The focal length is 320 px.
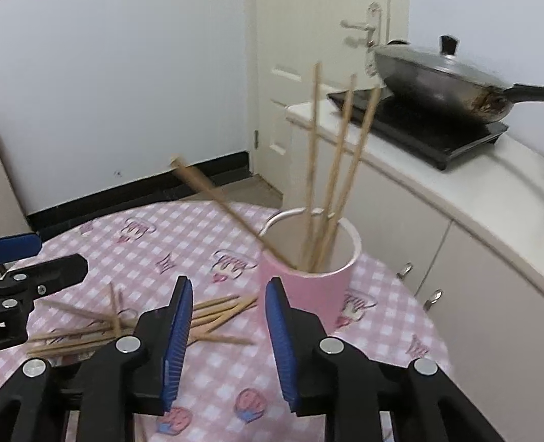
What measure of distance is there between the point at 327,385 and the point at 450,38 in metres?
0.655

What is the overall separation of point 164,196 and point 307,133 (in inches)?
50.72

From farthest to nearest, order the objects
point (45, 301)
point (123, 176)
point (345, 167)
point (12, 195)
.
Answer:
1. point (123, 176)
2. point (12, 195)
3. point (345, 167)
4. point (45, 301)

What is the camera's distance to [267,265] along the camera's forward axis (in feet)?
0.761

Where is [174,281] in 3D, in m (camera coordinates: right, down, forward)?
(-0.109, 0.070, 0.340)

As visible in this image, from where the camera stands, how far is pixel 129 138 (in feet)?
4.801

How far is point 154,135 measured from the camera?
1533mm

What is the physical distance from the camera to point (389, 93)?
627mm

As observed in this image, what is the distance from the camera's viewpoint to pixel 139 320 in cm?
9.0

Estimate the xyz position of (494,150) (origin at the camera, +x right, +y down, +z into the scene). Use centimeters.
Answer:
(46.9, -13.5, 52.7)

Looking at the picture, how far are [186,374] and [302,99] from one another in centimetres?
128.0

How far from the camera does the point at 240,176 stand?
1897 millimetres

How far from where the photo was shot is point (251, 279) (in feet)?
1.152

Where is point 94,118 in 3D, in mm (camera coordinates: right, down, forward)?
(-849, -501, 1303)

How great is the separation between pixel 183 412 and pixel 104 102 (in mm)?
1484

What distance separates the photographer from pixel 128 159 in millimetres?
1524

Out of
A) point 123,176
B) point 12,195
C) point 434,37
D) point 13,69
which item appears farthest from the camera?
point 123,176

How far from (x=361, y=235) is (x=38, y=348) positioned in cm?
51.0

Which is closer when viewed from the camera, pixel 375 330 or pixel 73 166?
pixel 375 330

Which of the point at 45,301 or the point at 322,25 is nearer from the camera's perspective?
the point at 45,301

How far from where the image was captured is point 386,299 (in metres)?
0.330

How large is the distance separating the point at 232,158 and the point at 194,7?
0.910 m

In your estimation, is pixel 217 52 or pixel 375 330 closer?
pixel 375 330
